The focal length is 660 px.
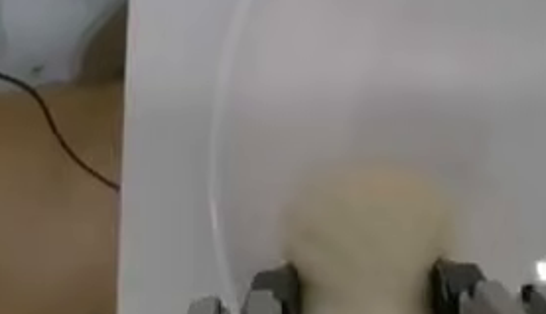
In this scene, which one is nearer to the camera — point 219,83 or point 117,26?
point 219,83

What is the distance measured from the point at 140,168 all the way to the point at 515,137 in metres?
0.145

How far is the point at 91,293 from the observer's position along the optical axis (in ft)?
3.704

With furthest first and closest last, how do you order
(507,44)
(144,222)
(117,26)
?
(117,26) > (144,222) > (507,44)

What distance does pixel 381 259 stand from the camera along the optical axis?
0.226 metres

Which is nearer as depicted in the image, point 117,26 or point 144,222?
point 144,222

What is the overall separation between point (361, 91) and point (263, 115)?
0.126 ft

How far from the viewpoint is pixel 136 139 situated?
0.265 meters

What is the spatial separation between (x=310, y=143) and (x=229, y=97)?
0.115 ft

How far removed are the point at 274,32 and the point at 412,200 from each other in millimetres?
81

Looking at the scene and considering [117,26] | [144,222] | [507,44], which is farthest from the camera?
[117,26]

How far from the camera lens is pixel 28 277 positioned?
3.736 ft

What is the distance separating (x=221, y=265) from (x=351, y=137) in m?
0.069

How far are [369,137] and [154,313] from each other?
108 millimetres

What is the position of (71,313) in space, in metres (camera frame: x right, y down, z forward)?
(-0.330, 0.257, 1.134)

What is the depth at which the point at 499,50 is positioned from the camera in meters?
0.238

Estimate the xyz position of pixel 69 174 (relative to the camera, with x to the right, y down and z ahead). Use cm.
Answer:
(-33.4, 2.8, 112.5)

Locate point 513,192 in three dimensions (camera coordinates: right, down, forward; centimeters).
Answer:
(9.0, 1.3, 23.8)

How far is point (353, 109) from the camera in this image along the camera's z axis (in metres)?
0.246

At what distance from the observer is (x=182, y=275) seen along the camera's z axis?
260 millimetres

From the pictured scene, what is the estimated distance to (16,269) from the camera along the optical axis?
114.1 cm

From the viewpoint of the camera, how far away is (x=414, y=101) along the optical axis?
0.797ft
